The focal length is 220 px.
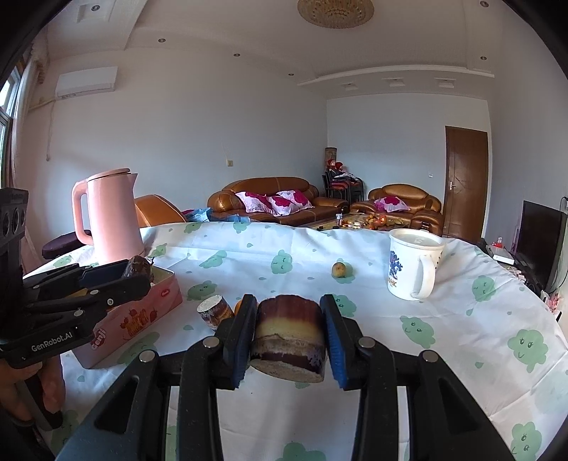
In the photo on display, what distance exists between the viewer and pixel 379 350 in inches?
2.80

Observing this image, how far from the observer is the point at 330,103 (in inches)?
163.50

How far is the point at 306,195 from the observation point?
363.6 cm

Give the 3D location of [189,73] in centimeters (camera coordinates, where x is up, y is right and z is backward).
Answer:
(231.8, -131.6, -204.4)

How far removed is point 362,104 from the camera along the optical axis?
12.152ft

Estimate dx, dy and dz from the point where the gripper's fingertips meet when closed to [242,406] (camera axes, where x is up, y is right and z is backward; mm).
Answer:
(-104, -39, -18)

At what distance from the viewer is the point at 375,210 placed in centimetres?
319.9

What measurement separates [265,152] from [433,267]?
3.505m

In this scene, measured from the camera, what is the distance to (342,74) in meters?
2.909

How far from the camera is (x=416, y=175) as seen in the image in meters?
3.427

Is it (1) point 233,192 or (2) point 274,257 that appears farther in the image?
(1) point 233,192

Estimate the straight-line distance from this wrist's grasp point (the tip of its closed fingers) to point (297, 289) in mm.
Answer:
221

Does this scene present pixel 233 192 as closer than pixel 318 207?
Yes

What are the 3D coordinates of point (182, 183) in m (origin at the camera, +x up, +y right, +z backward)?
(0.774, -1.327, -2.473)

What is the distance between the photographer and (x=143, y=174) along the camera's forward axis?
2071mm

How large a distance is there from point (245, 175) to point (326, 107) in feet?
9.122

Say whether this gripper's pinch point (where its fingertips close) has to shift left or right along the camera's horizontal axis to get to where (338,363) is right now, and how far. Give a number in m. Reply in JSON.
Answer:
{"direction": "right", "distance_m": 0.019}

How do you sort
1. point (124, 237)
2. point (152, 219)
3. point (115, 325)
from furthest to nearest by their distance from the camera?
point (152, 219)
point (124, 237)
point (115, 325)

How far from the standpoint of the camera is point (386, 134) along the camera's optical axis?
3602 millimetres

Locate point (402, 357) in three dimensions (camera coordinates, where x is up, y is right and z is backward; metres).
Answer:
(-0.045, 0.046, -0.069)

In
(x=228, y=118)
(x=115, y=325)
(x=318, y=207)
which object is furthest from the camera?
(x=318, y=207)

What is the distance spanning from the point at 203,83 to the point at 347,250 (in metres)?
3.169

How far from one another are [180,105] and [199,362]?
10.086 ft

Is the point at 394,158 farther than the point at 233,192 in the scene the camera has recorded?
Yes

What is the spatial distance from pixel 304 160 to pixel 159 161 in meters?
2.749

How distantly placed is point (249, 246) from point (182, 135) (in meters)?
2.613

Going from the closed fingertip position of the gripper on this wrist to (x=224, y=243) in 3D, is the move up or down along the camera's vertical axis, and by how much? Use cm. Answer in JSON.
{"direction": "up", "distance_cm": 3.9}
